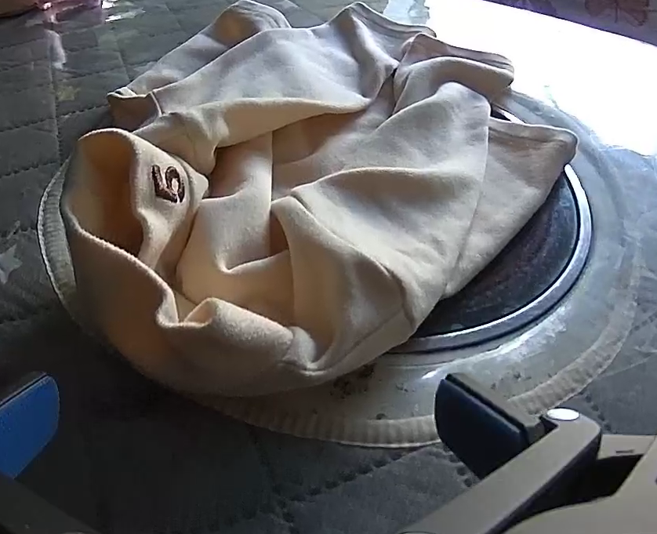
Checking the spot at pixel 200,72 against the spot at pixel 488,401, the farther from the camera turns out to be the spot at pixel 200,72.
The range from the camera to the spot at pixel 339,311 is 192 millimeters.
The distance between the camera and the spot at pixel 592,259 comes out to 267 millimeters.
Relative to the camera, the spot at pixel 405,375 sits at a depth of 211 millimeters.
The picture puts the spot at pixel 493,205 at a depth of 288 millimeters.
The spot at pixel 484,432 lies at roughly 103 millimeters from the camera.
